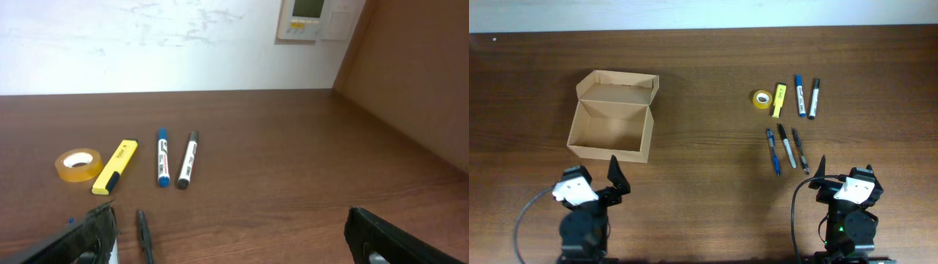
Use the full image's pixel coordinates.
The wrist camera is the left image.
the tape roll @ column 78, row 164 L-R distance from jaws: Left by 22.8 centimeters.
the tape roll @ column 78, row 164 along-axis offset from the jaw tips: 22.1 centimeters.
